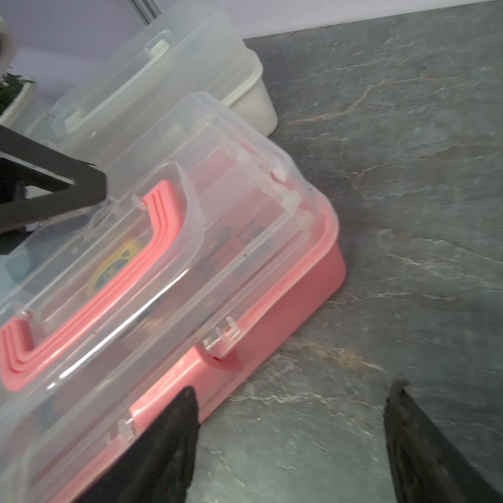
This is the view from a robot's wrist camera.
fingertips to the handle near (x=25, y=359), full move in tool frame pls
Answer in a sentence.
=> Move the gripper 141 millimetres left, 30 millimetres down and 46 millimetres forward.
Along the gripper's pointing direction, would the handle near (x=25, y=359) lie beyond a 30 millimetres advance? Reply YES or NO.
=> YES
